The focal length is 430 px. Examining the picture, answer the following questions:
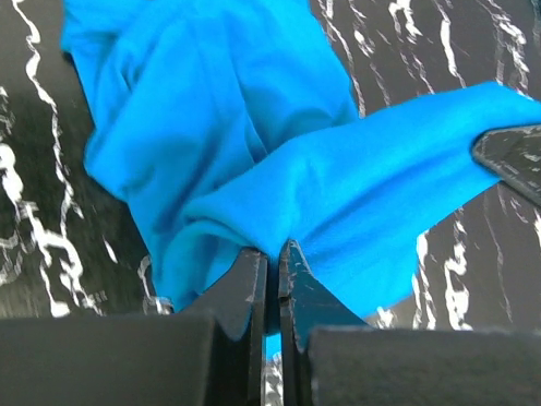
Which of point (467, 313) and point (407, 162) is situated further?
point (467, 313)

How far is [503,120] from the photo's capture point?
174 millimetres

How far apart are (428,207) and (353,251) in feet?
0.122

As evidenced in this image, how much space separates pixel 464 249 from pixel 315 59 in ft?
0.648

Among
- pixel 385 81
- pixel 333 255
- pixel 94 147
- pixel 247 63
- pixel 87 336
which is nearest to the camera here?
pixel 87 336

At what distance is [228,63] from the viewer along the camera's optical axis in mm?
247

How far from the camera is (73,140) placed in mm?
239

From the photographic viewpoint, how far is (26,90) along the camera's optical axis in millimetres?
233

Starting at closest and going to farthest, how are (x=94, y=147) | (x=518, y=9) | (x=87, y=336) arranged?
(x=87, y=336) → (x=94, y=147) → (x=518, y=9)

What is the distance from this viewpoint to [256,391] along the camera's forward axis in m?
0.061

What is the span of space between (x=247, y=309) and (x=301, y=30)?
228mm

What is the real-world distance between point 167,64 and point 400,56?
0.651 ft

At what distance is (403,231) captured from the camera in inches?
6.52

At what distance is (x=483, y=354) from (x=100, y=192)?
0.239 metres

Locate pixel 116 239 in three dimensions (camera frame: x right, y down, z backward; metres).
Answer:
(-0.087, 0.021, -0.243)

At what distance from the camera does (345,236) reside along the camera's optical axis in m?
0.159

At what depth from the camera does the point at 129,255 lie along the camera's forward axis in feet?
0.801

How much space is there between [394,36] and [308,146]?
22.6 centimetres

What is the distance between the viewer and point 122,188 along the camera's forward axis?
22.9 cm

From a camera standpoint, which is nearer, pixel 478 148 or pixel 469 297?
pixel 478 148

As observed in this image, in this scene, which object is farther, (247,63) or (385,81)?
(385,81)

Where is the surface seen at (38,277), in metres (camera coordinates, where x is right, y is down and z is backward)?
(-0.122, 0.039, -0.226)

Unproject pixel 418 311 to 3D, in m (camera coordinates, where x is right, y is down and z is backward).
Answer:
(0.112, 0.082, -0.319)
